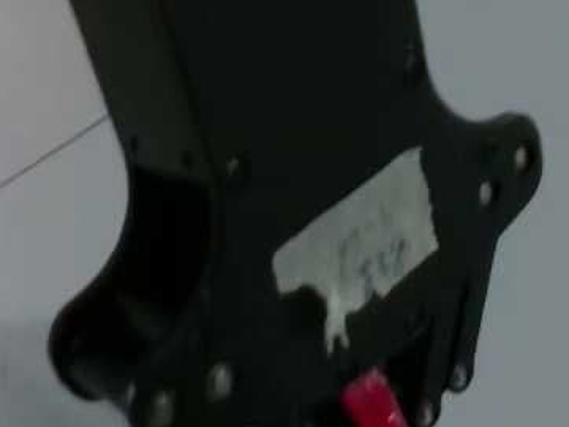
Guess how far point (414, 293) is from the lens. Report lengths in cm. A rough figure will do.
15
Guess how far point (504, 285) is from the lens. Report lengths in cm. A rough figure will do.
38
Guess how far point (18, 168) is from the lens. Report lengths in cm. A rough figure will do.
52
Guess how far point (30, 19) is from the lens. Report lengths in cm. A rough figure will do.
56
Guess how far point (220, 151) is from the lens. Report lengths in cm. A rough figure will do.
12
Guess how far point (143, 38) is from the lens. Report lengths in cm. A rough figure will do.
12
